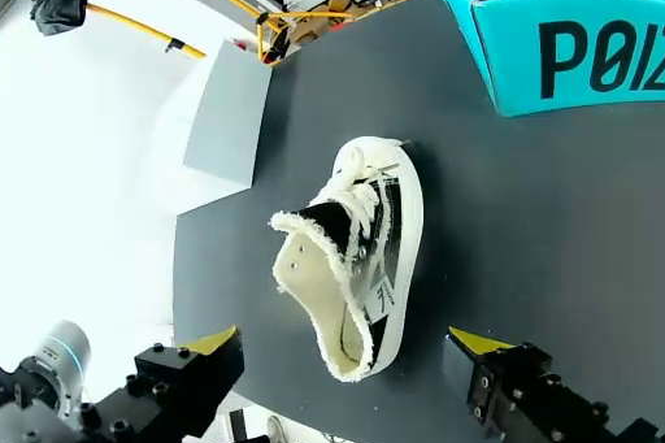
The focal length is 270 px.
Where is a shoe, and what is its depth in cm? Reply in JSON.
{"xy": [347, 256], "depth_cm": 20.5}
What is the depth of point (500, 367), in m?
0.07
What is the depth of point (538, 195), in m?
0.21
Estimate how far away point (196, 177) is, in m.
0.40
